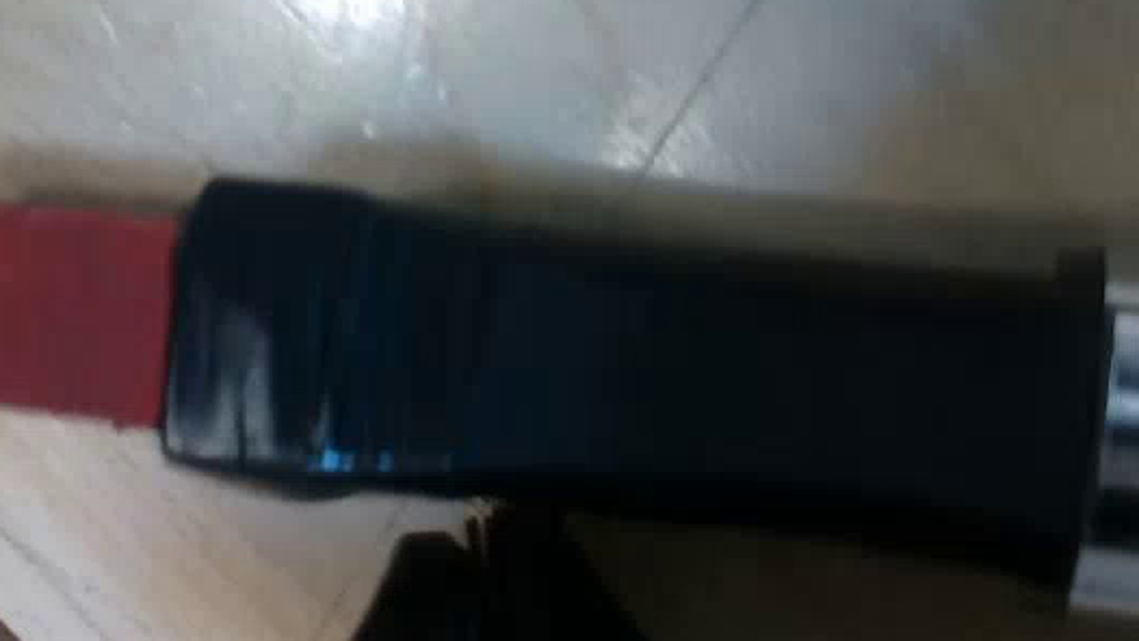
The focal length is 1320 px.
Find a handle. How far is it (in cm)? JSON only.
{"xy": [622, 364], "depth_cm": 9.7}
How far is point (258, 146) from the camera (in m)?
0.132
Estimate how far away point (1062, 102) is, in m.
0.101
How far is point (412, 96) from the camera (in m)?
0.124
